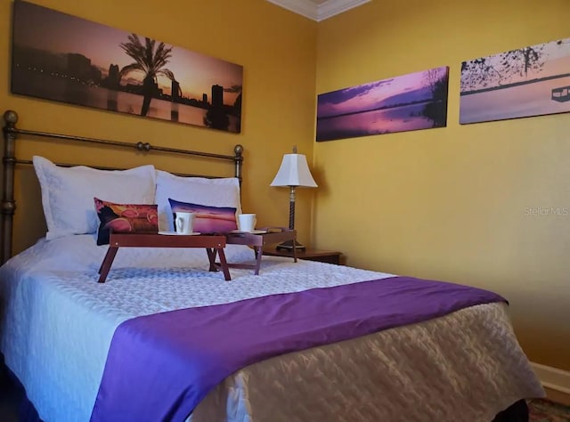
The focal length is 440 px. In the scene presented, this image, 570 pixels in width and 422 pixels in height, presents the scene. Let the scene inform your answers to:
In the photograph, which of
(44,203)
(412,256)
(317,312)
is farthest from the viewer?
(412,256)

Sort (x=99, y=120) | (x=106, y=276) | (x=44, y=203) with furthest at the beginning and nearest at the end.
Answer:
(x=99, y=120), (x=44, y=203), (x=106, y=276)

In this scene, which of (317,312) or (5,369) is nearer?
(317,312)

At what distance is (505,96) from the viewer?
100 inches

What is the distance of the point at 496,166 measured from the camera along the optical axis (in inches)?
102

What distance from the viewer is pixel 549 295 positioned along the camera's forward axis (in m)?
2.37

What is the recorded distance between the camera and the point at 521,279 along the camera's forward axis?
2.47 m

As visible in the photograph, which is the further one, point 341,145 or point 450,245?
point 341,145

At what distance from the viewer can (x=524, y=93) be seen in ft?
8.10

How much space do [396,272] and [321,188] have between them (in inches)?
37.9

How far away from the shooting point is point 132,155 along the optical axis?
104 inches

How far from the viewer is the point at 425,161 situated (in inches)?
115

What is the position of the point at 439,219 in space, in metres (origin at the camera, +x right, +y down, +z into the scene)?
(1.00, 0.05, 2.85)

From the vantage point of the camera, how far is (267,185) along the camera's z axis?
3.40 m

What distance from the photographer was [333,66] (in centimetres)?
355

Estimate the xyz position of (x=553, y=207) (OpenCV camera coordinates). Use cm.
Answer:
(145, -2, 237)

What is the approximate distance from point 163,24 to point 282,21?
3.47 feet

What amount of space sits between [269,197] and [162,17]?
56.6 inches

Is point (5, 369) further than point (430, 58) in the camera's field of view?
No

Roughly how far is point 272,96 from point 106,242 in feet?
6.23

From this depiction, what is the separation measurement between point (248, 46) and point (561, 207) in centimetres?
228

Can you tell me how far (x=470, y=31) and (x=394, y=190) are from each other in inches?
43.4

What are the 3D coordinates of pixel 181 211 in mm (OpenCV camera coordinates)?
(-538, 2, 2281)
